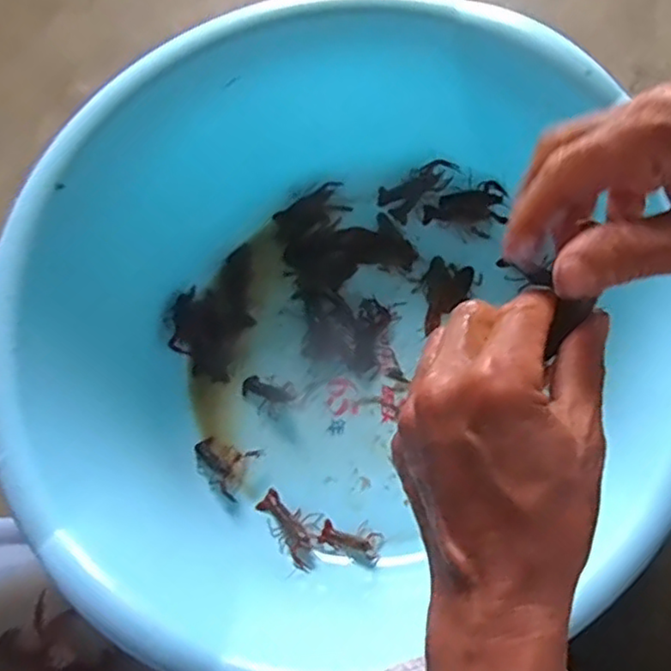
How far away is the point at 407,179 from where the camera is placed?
73.8 cm

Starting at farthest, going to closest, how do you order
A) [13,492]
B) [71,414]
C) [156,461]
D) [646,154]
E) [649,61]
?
1. [649,61]
2. [156,461]
3. [71,414]
4. [13,492]
5. [646,154]

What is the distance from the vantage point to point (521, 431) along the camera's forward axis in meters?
0.23

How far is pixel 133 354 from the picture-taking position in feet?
2.22

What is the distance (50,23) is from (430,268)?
1.827 ft

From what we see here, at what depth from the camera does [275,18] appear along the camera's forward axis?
1.880 ft

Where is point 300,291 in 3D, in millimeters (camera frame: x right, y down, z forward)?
(-33, -47, 739)

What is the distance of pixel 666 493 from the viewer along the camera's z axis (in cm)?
44.8

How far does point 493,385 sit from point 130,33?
0.79 metres

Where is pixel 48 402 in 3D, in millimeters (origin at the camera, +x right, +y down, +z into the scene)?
(-224, 56, 573)

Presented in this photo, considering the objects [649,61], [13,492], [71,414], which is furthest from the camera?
[649,61]

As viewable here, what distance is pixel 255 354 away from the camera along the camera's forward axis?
2.410 feet

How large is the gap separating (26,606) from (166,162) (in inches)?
17.90

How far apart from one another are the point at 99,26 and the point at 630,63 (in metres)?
0.64

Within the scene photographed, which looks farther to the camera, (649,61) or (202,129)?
(649,61)

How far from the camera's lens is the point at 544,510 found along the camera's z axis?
8.68 inches

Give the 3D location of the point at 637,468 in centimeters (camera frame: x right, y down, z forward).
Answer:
(22.3, 9.9, 45.5)

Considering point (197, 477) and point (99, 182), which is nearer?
point (99, 182)

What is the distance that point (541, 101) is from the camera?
1.875ft

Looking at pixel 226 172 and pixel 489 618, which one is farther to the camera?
pixel 226 172

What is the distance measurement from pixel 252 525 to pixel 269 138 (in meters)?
0.39

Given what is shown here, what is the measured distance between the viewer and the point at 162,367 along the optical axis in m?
0.70

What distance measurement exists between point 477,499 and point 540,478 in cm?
2.4
